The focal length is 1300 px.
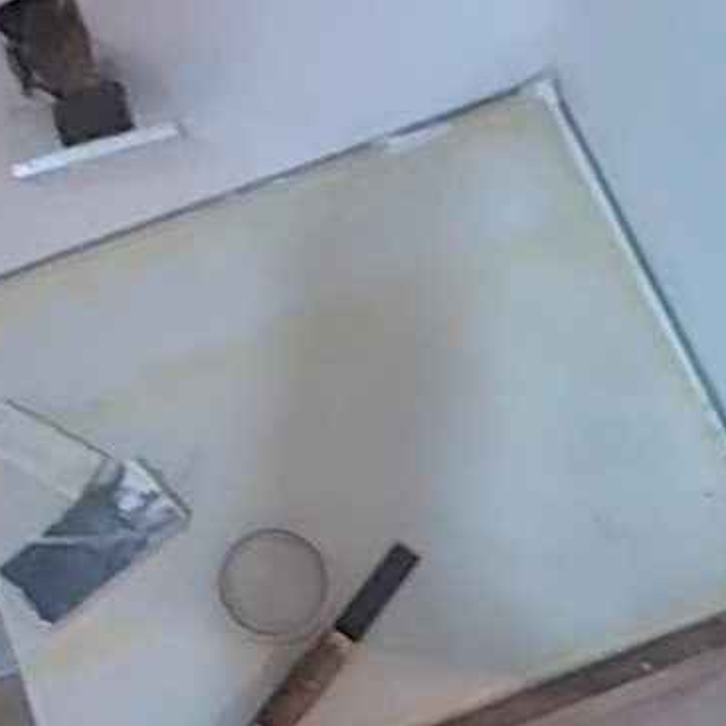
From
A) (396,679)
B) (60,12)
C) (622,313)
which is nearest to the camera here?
(60,12)

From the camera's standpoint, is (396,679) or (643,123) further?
(643,123)

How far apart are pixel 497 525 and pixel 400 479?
0.277ft

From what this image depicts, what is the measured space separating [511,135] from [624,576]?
393 mm

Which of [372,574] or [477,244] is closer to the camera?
[372,574]

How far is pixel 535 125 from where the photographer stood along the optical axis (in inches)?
45.25

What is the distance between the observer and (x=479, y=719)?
38.37 inches

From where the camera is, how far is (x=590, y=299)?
1.07 metres

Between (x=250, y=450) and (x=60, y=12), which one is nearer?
(x=60, y=12)

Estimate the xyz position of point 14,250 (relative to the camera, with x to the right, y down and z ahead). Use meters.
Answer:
(-0.288, -0.092, 1.089)

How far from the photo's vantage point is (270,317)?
3.588 feet

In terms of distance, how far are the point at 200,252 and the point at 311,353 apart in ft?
0.43

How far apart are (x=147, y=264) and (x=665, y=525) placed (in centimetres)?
47.8

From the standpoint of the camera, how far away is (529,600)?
1008 mm

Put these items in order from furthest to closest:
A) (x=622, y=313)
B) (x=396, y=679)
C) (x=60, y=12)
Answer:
1. (x=622, y=313)
2. (x=396, y=679)
3. (x=60, y=12)

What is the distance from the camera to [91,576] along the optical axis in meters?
0.99

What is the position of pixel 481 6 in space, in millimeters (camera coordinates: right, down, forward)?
(94, -281, 1085)

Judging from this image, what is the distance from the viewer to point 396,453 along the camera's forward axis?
3.400 ft

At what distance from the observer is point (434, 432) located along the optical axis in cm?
104.3

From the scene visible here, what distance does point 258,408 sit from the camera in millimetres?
1051

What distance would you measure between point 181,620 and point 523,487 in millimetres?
288

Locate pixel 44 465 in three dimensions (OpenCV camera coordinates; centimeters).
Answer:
(-24.7, 8.0, 100.1)

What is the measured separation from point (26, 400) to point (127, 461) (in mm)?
124
